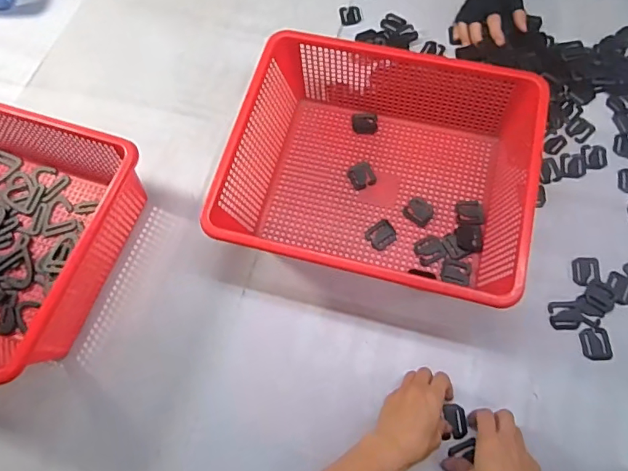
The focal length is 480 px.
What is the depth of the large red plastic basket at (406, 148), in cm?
65.1
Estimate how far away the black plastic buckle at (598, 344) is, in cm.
61.2
